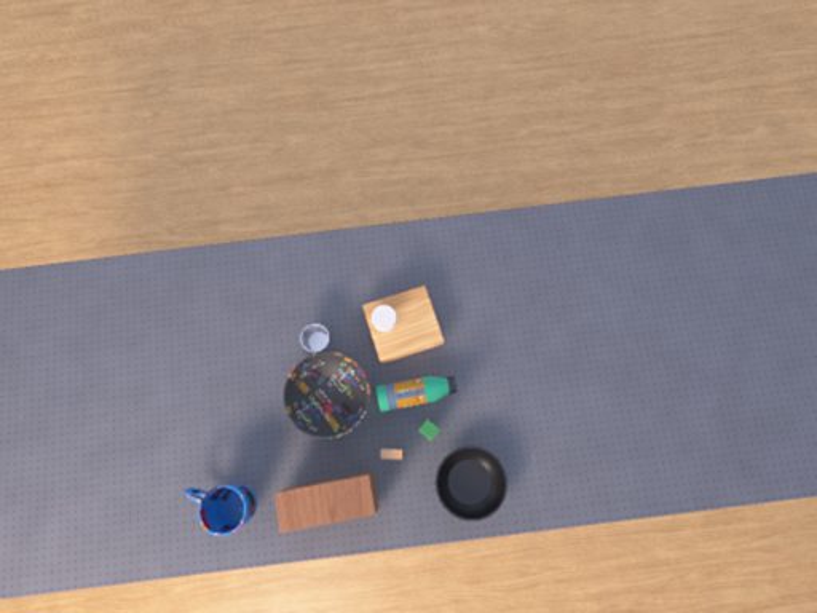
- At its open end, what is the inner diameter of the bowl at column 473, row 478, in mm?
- 113 millimeters.
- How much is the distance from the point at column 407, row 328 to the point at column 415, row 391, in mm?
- 114 millimeters.
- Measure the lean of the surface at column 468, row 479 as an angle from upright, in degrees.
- 90 deg.
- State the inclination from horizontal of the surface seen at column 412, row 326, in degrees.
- 0 deg.
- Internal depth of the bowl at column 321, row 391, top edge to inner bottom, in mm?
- 53 millimeters.
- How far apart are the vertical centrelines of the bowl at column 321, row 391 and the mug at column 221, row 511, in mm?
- 238 millimeters.
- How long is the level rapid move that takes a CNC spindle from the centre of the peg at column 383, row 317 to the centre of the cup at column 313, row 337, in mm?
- 126 millimeters.
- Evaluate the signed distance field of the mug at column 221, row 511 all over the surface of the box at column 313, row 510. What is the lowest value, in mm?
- 49 millimeters.
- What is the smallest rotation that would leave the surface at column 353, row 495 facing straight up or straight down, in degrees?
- 0 deg.
